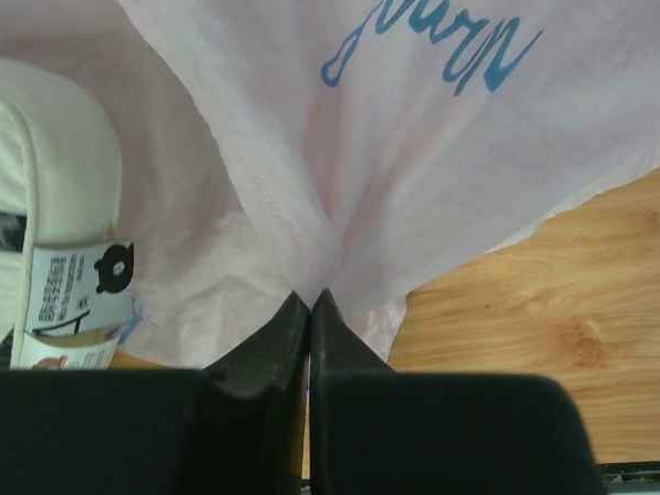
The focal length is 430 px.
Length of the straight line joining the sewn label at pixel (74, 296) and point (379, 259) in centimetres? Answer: 14.8
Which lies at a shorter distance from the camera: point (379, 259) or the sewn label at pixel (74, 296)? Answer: sewn label at pixel (74, 296)
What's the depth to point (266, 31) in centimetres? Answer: 20.8
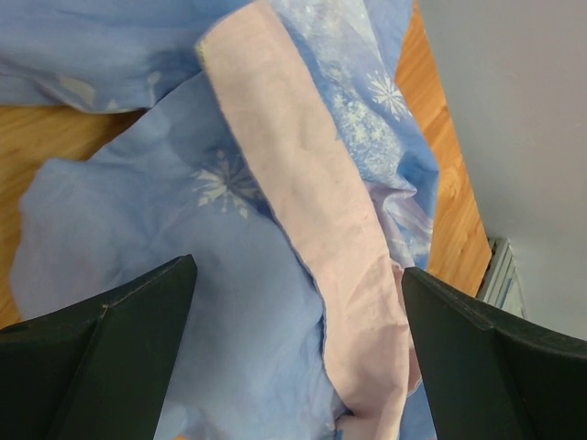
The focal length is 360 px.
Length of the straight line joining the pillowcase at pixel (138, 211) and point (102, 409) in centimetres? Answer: 9.4
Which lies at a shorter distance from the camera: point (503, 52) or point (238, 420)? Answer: point (238, 420)
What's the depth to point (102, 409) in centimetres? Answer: 8.1
